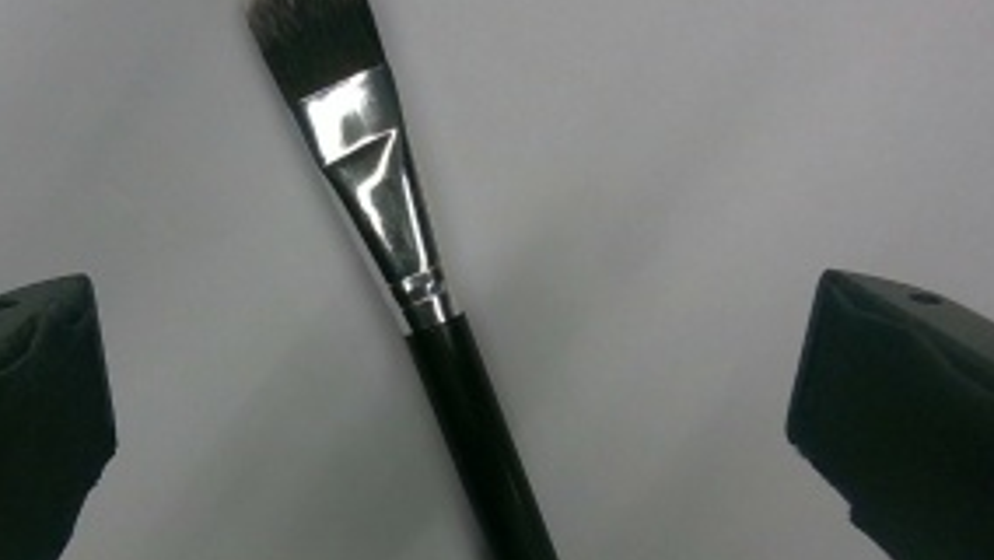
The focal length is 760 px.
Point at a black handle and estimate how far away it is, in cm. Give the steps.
Pixel: (442, 344)
Edges: (473, 513), (529, 492)
Size in pixels = sqrt((529 - 473)^2 + (513 - 492)^2) = 60 px
Real size ≈ 1.2 cm
Depth = focal length * real size / size in pixels = 760 * 1.2 / 60 = 15.2 cm
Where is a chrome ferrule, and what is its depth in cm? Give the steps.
Pixel: (351, 117)
Edges: (337, 86), (453, 317)
Size in pixels = sqrt((453 - 337)^2 + (317 - 86)^2) = 258 px
Real size ≈ 4.8 cm
Depth = focal length * real size / size in pixels = 760 * 4.8 / 258 = 14.1 cm
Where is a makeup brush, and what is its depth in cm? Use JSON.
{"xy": [309, 12], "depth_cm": 13.7}
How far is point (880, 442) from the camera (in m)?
0.079
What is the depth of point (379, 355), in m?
0.151
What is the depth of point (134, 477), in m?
0.152
